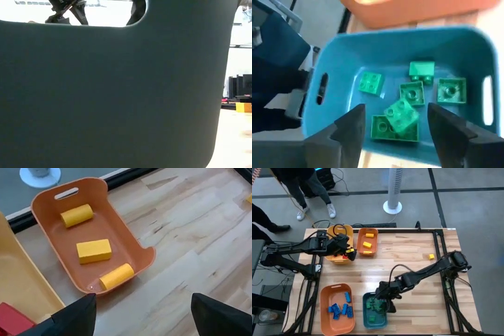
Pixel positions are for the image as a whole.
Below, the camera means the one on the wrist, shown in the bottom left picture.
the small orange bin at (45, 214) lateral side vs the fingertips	left
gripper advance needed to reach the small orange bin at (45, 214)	0.262 m
